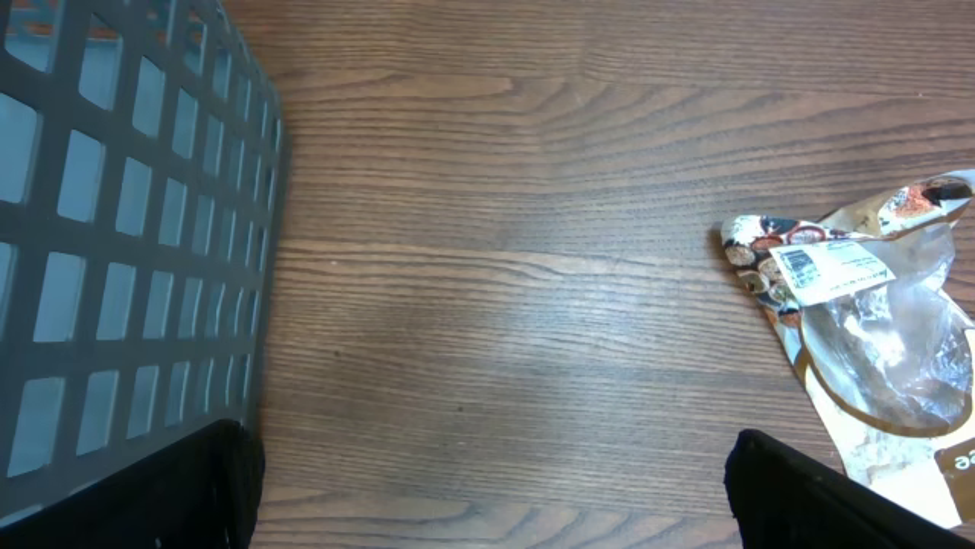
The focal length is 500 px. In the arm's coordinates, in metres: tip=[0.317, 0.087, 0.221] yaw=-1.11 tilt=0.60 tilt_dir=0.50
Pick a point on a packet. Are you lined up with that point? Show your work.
Packet: pixel (844, 273)
Going straight down, the gripper lands at: (498, 376)
Error right in the picture ≈ 0.227 m
Error up in the picture ≈ 0.068 m
Picture right, in the arm's axes = (cos(yaw), sin(yaw)) = (cos(-1.11), sin(-1.11)) = (0.445, -0.896)
Picture up, in the arm's axes = (-sin(yaw), cos(yaw)) = (0.896, 0.445)
Move = error right * picture right + error up * picture up = 0.227 * (0.445, -0.896) + 0.068 * (0.896, 0.445) = (0.162, -0.173) m
Target = tip + move = (0.317, 0.087) + (0.162, -0.173) = (0.479, -0.086) m
Length of the move = sqrt(0.162^2 + (-0.173)^2) = 0.237 m
Lined up (within 0.02 m)? 0.237 >= 0.02, so no
